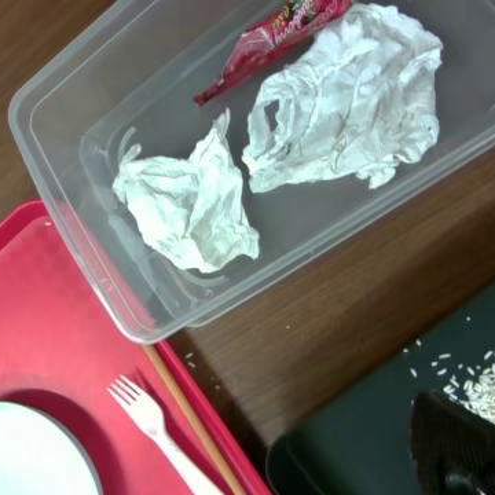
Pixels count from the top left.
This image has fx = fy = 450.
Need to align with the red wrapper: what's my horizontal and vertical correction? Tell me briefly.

Move 5.2 cm to the right and 7.4 cm up.

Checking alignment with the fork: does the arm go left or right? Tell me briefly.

My answer: left.

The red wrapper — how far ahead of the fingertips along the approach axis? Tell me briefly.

Something like 27.7 cm.

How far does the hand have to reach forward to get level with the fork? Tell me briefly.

Something like 20.5 cm.

